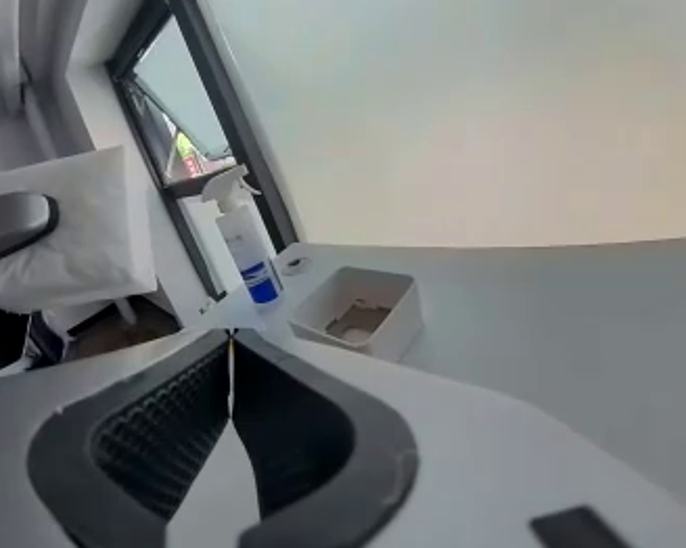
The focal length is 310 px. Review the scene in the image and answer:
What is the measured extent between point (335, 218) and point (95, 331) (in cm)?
244.5

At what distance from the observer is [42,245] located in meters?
0.118

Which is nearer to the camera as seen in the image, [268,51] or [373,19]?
[373,19]

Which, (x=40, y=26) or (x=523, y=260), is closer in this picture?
(x=523, y=260)

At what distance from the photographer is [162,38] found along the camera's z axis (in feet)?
3.259

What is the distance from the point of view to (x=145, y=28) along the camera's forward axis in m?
0.902

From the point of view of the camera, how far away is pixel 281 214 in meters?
1.199

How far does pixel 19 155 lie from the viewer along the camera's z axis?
4.965 feet

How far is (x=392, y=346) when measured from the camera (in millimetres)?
381

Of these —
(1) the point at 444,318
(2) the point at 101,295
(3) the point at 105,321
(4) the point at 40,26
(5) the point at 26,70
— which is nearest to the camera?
(2) the point at 101,295

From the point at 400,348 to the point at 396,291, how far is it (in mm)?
78

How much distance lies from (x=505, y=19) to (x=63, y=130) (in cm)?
259.9

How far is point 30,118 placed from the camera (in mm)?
1306

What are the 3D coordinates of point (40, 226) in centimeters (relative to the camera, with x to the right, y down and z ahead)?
(-15.1, -1.5, 11.2)

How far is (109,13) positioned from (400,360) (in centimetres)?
154.8

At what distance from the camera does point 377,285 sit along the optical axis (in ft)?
1.513

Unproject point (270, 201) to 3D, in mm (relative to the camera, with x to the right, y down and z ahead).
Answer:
(-263, -266, 1151)

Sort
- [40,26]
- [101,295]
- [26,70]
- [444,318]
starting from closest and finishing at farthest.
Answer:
[101,295] → [444,318] → [40,26] → [26,70]

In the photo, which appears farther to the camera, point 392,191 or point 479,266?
point 392,191

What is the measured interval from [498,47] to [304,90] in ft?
1.874

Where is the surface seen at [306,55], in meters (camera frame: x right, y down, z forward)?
(-0.073, -0.642, 0.799)

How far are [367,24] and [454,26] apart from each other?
0.739 ft

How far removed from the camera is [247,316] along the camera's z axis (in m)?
0.555
